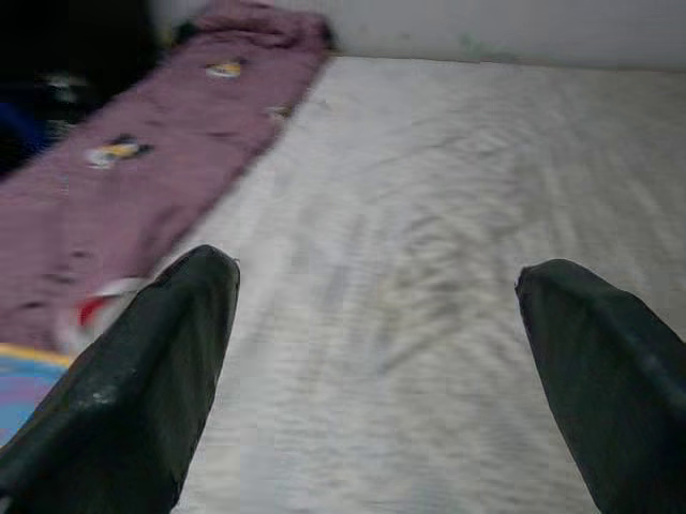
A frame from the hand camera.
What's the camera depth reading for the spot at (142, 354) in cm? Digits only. 6.1
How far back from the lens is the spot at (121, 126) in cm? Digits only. 94.7
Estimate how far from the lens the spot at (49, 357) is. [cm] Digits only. 49.6
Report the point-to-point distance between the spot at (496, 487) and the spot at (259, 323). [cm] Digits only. 31.4
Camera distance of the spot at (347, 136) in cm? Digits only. 93.6
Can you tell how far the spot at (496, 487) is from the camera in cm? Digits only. 40.3
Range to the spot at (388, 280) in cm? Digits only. 60.9
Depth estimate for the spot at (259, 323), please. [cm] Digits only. 55.1
